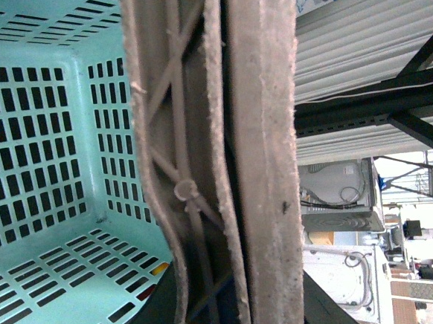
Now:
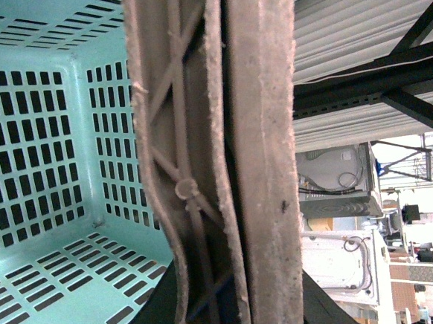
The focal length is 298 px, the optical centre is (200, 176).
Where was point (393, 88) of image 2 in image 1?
[400, 111]
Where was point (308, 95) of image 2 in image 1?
[314, 114]
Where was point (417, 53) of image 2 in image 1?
[424, 76]
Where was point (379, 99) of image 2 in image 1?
[386, 120]
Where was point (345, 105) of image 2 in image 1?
[351, 125]
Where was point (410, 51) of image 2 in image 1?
[417, 74]
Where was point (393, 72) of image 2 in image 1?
[400, 94]
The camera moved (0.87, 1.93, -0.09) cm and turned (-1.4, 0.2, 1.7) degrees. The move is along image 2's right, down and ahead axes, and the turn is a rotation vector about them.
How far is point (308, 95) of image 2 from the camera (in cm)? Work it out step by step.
In image 1: (314, 114)
Lens distortion: small
Without the rotation = (314, 114) rotated by (1.4, -0.2, -1.7) degrees = (311, 103)
Disparity in y = 103 - 95 = 8 px, too small to triangulate
Depth by eye: about 75.9 cm
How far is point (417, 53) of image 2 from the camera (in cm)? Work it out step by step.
In image 1: (424, 76)
Lens distortion: small
Without the rotation = (424, 76) rotated by (1.4, -0.2, -1.7) degrees = (421, 61)
Disparity in y = 61 - 53 = 8 px, too small to triangulate
Depth by eye: about 62.7 cm
